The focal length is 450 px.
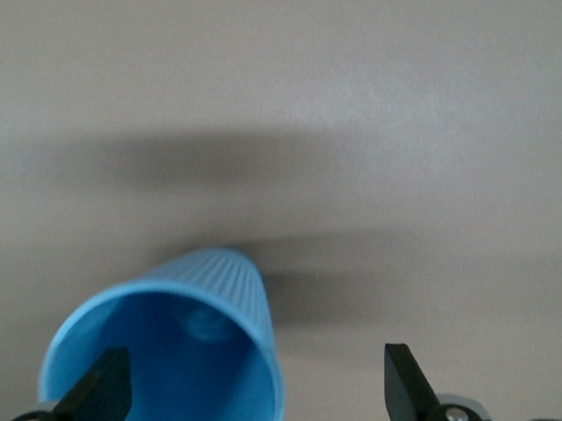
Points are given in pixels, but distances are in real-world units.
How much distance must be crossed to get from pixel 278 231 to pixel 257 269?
2.4 centimetres

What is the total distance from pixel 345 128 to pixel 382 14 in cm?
6.2

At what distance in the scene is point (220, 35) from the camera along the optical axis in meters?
0.23

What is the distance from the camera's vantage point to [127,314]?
0.21 metres

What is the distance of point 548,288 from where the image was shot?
0.25m

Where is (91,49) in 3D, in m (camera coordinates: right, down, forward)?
(-0.101, -0.086, 0.234)

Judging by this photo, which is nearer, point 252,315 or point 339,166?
point 252,315

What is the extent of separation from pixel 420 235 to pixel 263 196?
88mm

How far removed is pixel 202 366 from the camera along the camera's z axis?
0.23m

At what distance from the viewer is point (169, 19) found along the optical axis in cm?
23.0

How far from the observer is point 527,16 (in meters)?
0.22

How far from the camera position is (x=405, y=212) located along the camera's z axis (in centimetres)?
24.2

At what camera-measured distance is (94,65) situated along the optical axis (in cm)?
23.5

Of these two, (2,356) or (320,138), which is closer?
(320,138)

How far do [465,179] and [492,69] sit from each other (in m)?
0.06

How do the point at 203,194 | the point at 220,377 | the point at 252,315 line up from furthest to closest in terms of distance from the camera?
the point at 203,194
the point at 220,377
the point at 252,315

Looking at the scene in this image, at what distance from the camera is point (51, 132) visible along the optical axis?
0.793 feet

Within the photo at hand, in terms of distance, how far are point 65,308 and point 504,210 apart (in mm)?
252

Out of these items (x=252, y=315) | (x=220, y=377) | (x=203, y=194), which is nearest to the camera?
(x=252, y=315)

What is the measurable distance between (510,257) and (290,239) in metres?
0.12

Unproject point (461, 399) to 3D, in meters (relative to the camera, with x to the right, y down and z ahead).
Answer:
(0.102, 0.107, 0.255)

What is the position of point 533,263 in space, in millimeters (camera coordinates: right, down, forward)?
(139, 29, 244)

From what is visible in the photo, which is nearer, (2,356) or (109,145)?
(109,145)
